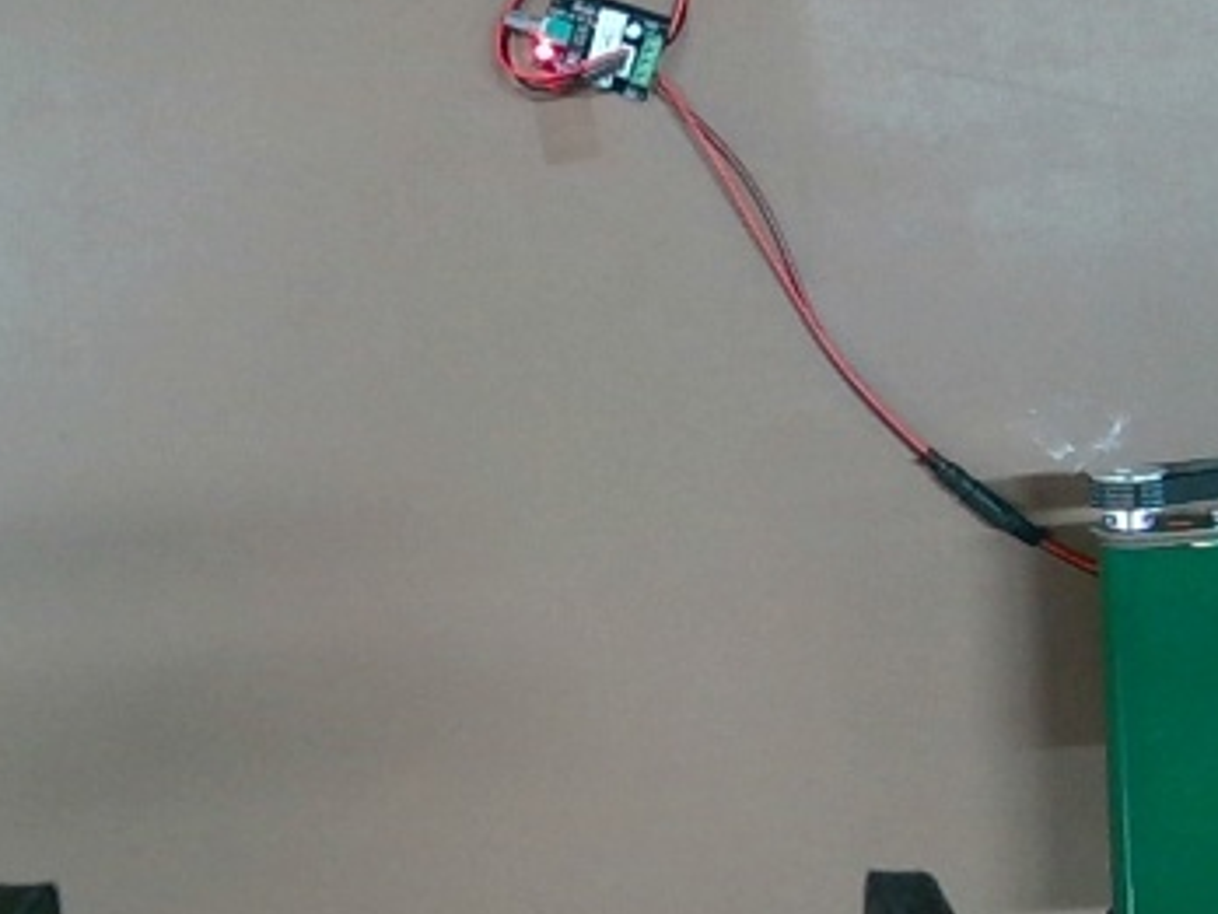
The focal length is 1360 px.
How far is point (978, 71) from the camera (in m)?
0.555
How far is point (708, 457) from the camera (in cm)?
57.4
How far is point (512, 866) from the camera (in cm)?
59.3
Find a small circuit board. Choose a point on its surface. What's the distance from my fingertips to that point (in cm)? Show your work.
Where the fingertips would meet: at (472, 909), depth ≈ 16.4 cm
Small circuit board: at (582, 29), depth ≈ 55.3 cm
Ahead = object depth − fingertip depth = 55.3 − 16.4 = 38.9 cm
Right of the fingertips ≈ 2.1 cm
Down from the fingertips ≈ -21.2 cm
Straight-line distance = √(ahead² + right² + down²) = √(38.9² + 2.1² + (-21.2)²) = 44.4 cm
